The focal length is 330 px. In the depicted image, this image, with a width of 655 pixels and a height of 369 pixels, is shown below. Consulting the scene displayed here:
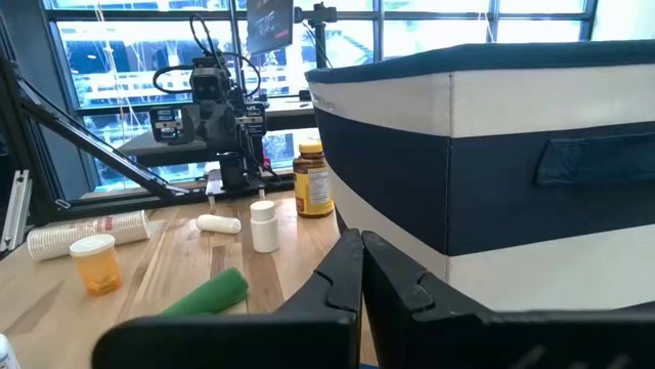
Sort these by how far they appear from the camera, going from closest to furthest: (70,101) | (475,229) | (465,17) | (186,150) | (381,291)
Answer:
(381,291) < (475,229) < (186,150) < (70,101) < (465,17)

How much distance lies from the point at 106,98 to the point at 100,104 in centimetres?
8.0

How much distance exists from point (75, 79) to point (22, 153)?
133.83 inches

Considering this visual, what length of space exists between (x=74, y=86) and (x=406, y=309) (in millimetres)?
4185

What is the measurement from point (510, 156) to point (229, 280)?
339 millimetres

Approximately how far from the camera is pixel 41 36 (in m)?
2.805

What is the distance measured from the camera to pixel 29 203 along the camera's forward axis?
0.600 metres

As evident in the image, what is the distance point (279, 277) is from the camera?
442 mm

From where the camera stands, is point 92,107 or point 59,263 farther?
point 92,107

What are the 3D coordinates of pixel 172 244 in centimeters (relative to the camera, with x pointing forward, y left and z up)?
(54.0, 26.3, -9.7)

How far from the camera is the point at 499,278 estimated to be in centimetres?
18.1

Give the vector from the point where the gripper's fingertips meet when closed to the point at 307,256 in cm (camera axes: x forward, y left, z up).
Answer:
(37.9, 4.9, -8.6)

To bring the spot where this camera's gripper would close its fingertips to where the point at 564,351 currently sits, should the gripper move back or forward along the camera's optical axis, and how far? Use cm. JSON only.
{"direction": "back", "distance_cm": 7.3}

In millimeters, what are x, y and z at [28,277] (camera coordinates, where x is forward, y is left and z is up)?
(464, 430, -129)

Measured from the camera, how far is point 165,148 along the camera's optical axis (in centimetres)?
100.6

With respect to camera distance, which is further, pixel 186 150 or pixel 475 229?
pixel 186 150

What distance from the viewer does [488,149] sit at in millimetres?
153

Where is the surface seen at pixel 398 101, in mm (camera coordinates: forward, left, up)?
(194, -38, 48)

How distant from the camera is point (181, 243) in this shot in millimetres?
543

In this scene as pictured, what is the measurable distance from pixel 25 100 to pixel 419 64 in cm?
72.6

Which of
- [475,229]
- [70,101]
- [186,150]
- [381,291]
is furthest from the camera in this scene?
[70,101]

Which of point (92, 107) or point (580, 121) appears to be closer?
point (580, 121)

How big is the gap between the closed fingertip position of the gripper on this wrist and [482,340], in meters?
0.073

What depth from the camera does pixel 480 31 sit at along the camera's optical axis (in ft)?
13.010

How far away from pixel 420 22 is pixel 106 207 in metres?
3.891

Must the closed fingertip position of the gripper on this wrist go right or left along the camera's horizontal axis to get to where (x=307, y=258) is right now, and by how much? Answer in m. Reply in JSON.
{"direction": "left", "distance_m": 0.048}

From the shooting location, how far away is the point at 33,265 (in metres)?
0.494
